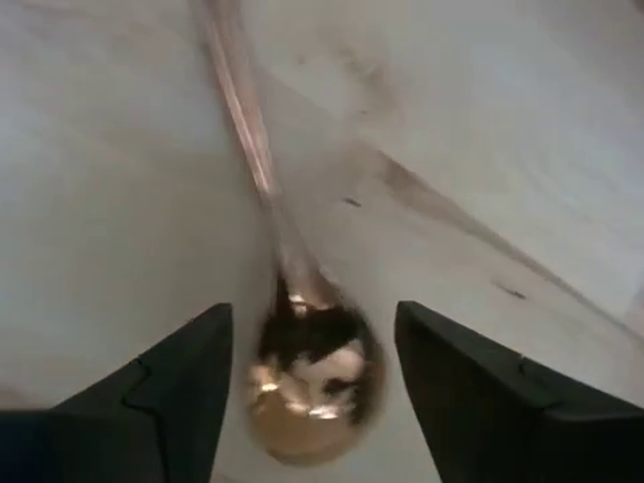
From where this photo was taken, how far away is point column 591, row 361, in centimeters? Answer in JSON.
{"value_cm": 16.1}
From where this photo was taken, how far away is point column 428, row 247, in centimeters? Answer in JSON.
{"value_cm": 13.1}
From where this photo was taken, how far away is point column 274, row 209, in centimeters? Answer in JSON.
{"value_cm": 11.3}
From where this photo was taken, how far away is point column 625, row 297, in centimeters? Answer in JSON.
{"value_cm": 16.3}
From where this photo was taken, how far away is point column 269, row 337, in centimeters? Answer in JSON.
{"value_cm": 11.7}
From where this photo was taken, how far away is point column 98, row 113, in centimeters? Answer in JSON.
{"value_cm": 9.6}
